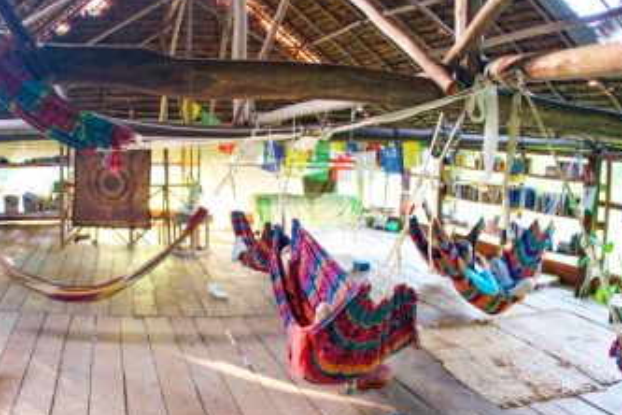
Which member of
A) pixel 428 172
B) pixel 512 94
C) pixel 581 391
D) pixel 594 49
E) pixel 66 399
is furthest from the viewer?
pixel 581 391

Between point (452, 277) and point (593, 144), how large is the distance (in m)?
2.67

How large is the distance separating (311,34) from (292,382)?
197 inches

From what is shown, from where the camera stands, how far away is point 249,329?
4626 mm

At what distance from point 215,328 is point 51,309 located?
157 centimetres

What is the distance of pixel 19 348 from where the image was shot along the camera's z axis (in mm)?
3817

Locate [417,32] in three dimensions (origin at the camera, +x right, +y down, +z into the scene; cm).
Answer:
(98, -167, 580)

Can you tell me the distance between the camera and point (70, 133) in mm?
1741

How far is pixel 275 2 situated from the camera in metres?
7.47

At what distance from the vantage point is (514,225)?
577 cm

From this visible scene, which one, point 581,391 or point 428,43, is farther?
point 428,43

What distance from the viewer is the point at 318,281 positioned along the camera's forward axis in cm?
367

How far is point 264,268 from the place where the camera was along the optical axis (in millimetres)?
5478

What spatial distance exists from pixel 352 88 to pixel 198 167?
8276mm

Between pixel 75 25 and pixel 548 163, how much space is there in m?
6.61

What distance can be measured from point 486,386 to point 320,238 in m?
5.34

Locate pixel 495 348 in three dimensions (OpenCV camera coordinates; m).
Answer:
(1.45, 1.17, 4.54)

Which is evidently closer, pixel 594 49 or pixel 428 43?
pixel 594 49

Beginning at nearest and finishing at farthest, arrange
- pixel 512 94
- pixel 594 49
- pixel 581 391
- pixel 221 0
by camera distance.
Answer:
1. pixel 594 49
2. pixel 512 94
3. pixel 581 391
4. pixel 221 0

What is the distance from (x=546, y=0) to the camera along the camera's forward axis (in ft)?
15.0

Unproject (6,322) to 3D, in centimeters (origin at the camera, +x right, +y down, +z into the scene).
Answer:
(-263, 99, 434)

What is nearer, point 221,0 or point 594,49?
point 594,49

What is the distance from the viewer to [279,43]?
821 centimetres
